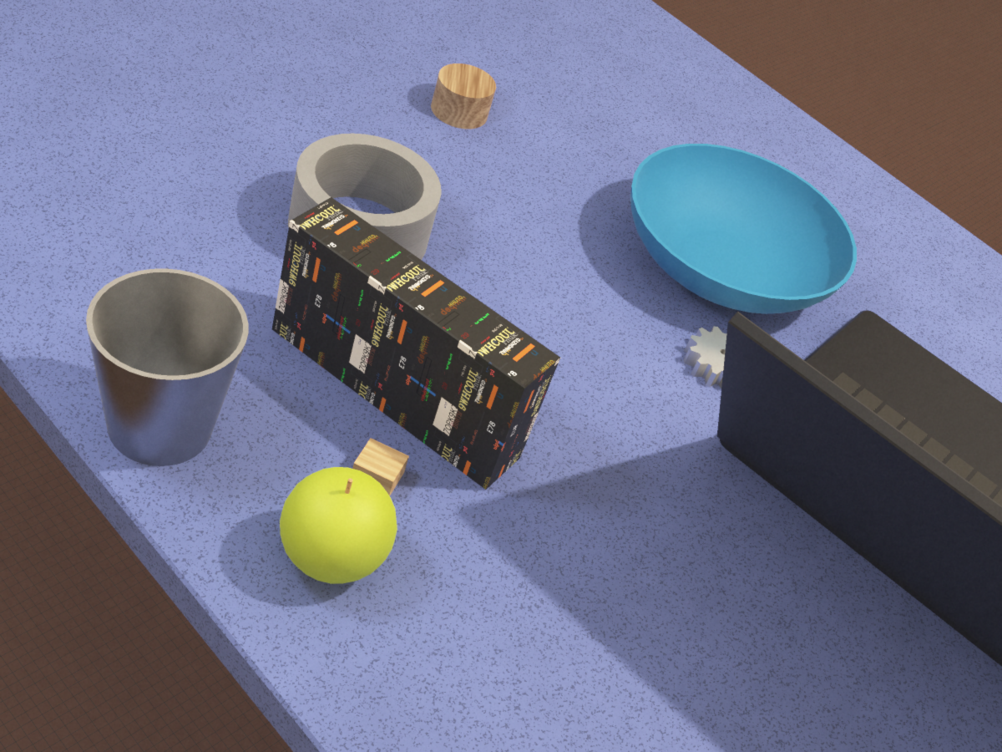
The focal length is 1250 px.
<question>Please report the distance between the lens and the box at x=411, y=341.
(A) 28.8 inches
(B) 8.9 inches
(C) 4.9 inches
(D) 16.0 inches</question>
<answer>(A) 28.8 inches</answer>
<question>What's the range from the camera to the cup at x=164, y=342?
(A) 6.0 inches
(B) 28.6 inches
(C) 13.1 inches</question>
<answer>(B) 28.6 inches</answer>
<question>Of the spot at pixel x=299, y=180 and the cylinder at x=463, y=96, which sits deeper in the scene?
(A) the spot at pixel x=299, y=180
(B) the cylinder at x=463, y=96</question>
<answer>(B) the cylinder at x=463, y=96</answer>
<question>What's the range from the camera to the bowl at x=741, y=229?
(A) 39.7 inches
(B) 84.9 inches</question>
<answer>(A) 39.7 inches</answer>
